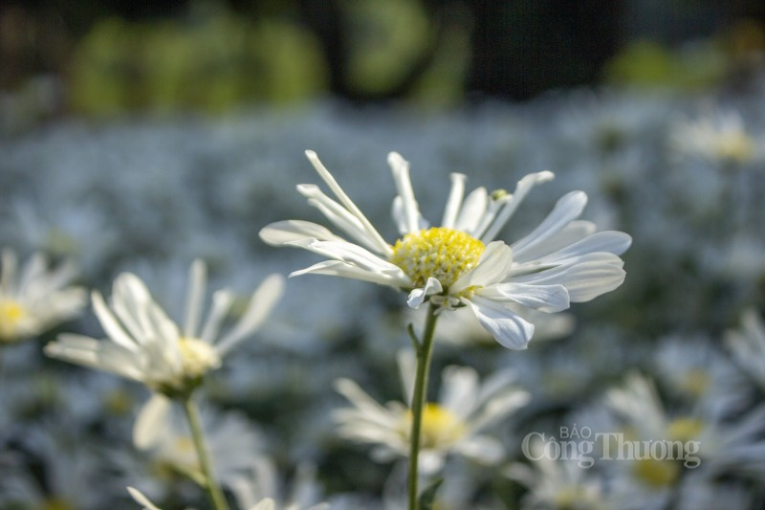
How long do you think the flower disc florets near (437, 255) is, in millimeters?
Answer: I'd put the flower disc florets near (437, 255) at 14 mm.
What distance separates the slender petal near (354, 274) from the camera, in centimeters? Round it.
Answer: Looks like 18 cm.
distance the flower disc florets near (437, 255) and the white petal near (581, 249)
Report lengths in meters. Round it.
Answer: Estimated: 0.02 m.
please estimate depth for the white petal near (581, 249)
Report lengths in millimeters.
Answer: Maybe 183 mm.
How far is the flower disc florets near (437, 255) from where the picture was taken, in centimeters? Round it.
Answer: Roughly 20 cm from the viewpoint.
